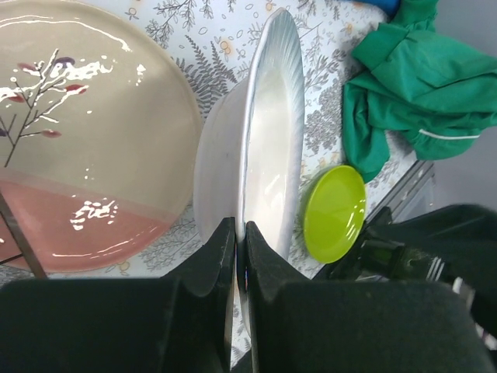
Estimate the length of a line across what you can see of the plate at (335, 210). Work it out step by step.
Physical size ≈ 14.9 cm
Edges: (332, 262), (336, 167)
Apparent size = √((336 - 332)² + (262 - 167)²) = 95 px
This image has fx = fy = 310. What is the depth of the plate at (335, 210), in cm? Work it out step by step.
Distance = focal length × physical size / apparent size = 310 × 14.9 / 95 = 48.6 cm
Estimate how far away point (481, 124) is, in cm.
38.6
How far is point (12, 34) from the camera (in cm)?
20.6
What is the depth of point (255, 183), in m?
0.235
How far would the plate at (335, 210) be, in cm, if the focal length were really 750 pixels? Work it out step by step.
Distance = focal length × physical size / apparent size = 750 × 14.9 / 95 = 117.6 cm
